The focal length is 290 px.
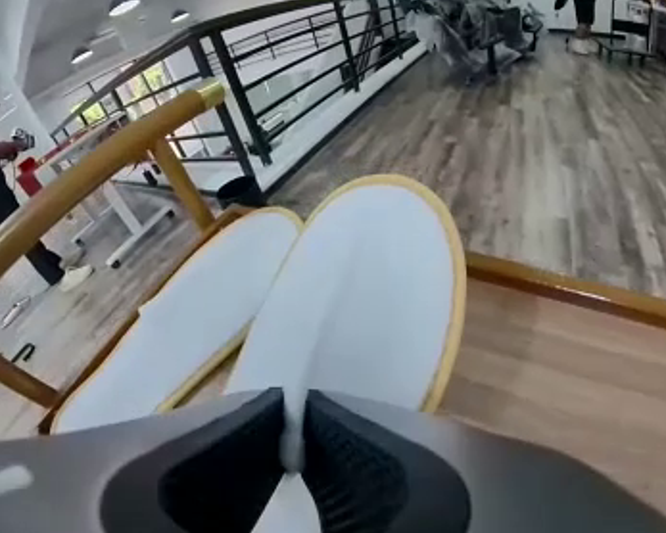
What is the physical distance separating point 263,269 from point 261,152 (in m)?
1.63

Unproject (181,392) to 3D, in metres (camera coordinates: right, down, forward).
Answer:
(-0.102, 0.088, 0.175)

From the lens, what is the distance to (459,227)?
1.15 m

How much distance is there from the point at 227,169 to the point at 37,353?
5.521 ft

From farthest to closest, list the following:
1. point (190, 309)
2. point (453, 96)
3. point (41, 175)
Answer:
point (453, 96) > point (41, 175) > point (190, 309)

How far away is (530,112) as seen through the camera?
1717 mm

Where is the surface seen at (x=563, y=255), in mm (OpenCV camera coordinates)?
(840, -27, 928)

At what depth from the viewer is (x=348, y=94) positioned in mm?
2431

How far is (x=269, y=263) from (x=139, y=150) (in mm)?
153

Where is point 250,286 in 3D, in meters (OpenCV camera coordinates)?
(-0.064, 0.016, 0.219)

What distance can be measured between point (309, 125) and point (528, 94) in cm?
180.5

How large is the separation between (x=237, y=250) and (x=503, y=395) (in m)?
0.22

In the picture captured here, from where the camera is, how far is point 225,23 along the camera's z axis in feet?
3.79

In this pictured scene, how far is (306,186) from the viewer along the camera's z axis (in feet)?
5.36

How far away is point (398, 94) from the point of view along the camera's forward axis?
8.004 ft

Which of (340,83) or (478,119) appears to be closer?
(478,119)

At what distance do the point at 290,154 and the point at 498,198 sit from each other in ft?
4.14

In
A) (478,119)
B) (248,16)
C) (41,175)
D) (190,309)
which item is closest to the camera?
(190,309)

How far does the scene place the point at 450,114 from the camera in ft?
6.30

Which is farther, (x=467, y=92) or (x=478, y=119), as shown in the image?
(x=467, y=92)

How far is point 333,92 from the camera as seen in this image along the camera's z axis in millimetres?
2145

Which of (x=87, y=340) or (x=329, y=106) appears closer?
(x=87, y=340)

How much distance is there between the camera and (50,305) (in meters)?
1.44
